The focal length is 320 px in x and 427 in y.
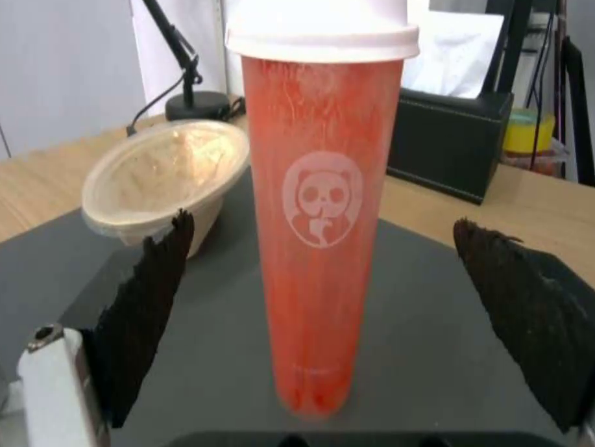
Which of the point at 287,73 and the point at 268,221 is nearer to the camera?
the point at 287,73

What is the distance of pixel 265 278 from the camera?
18.1 cm

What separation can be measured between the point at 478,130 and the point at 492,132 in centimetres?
1.6

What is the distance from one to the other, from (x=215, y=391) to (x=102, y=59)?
3.423ft

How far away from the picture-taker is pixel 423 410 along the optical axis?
21.2 cm

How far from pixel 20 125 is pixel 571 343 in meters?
1.156

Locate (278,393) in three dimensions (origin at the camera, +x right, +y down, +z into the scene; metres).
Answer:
(-0.013, 0.089, 0.219)

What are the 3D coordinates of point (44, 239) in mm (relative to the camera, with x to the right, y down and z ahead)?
(-278, 13, 344)

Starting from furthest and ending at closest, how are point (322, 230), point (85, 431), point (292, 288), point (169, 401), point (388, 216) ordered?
point (388, 216) > point (169, 401) > point (292, 288) > point (322, 230) > point (85, 431)

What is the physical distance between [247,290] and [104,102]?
3.200 ft

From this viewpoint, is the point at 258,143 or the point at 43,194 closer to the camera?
the point at 258,143

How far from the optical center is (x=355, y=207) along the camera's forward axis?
0.142 meters

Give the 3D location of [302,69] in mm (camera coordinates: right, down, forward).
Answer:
(2, -43, 117)

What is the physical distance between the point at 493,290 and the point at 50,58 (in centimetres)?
113.7

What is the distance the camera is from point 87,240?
345 mm

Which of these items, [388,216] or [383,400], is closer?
[383,400]

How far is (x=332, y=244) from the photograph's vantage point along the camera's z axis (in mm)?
146

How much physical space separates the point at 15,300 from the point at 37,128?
0.815 meters

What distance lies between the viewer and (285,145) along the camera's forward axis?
0.432 ft

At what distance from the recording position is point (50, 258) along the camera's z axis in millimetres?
321

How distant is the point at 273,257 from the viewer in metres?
0.163

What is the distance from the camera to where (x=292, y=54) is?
115 mm

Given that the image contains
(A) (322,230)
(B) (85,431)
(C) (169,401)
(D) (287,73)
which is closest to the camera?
(B) (85,431)
